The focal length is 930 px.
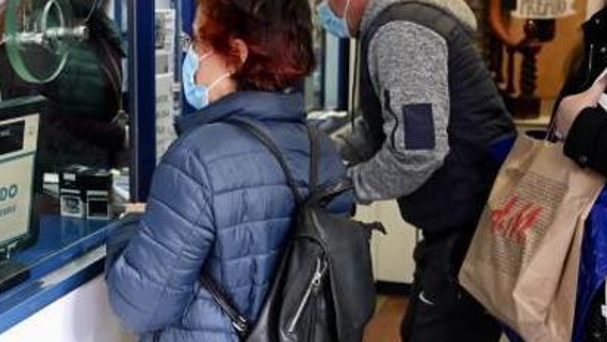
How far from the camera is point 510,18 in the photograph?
10769 millimetres

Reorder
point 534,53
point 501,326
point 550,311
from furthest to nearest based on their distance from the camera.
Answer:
point 534,53 → point 501,326 → point 550,311

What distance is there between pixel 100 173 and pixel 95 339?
380 millimetres

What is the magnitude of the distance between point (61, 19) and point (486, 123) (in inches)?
40.3

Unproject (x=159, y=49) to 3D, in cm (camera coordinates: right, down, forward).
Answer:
(-35, -30, 224)

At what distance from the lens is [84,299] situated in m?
1.84

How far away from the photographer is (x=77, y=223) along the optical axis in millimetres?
2019

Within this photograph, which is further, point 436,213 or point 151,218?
point 436,213

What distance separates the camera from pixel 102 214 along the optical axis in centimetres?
207

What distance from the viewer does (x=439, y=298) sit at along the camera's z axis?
7.58 ft

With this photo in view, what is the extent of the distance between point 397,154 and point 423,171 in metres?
0.07

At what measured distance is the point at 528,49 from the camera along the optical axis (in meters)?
10.5

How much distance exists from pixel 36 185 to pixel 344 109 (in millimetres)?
2645

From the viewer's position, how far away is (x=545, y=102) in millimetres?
10802

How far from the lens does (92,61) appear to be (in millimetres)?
2073

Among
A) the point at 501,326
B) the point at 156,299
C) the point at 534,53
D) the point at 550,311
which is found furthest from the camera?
the point at 534,53

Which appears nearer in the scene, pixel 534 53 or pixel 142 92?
pixel 142 92

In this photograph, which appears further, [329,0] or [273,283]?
[329,0]

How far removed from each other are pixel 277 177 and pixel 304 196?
0.22 feet

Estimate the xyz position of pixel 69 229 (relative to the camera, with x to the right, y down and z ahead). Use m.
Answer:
(-0.51, 0.13, 1.98)

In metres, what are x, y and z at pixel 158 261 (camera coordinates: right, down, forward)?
(-0.24, 0.15, 1.51)

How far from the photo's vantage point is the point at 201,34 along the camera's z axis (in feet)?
5.52

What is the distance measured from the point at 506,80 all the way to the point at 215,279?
9423 millimetres
